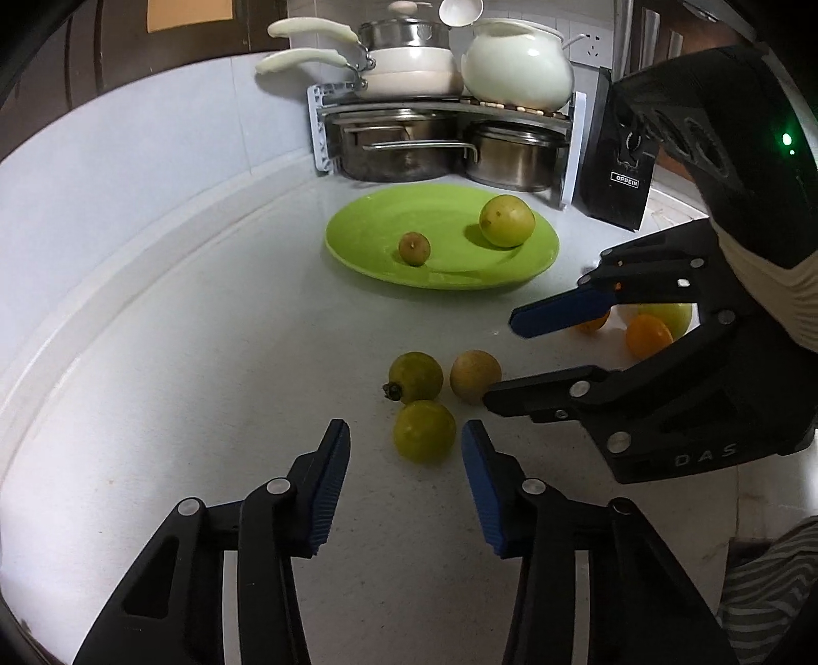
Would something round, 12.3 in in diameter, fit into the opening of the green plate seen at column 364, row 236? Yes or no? no
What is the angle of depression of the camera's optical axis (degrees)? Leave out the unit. 44
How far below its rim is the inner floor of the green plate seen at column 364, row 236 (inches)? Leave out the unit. 0.6
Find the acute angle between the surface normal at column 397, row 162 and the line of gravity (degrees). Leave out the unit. 80
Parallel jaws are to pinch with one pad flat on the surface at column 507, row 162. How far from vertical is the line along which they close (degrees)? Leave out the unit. 87
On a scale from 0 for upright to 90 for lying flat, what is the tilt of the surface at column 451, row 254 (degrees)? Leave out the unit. 89
